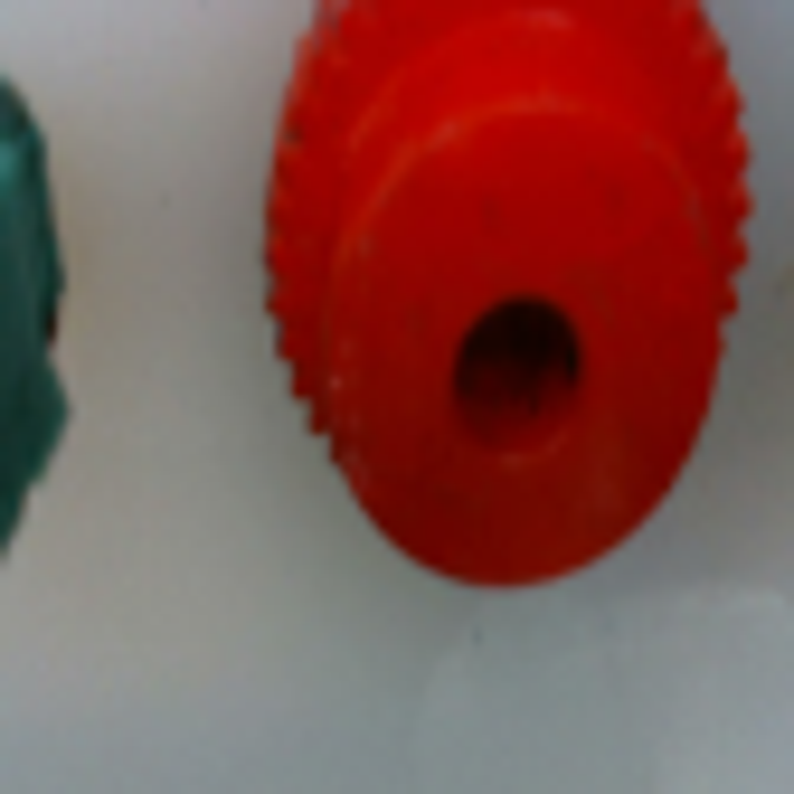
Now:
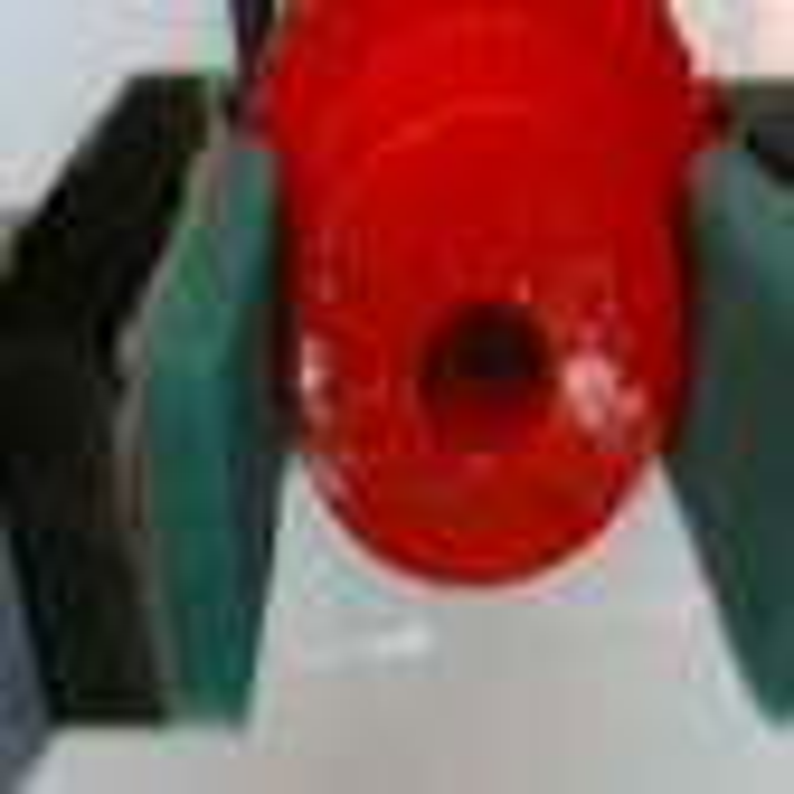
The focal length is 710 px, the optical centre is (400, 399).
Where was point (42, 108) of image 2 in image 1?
out of view
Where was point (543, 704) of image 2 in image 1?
out of view
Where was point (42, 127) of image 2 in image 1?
out of view
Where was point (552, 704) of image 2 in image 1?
out of view
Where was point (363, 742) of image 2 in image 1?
out of view
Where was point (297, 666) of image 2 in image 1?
out of view
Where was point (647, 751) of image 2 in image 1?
out of view
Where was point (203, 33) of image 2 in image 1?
out of view
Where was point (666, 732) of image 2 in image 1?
out of view
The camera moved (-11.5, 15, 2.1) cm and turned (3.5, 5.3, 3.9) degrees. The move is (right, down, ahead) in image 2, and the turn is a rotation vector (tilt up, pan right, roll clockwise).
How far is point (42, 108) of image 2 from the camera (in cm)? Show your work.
In image 1: out of view, so can't triangulate
Depth by eye ≈ 19.1 cm
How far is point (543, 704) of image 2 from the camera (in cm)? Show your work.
In image 1: out of view, so can't triangulate
Depth by eye ≈ 26.5 cm
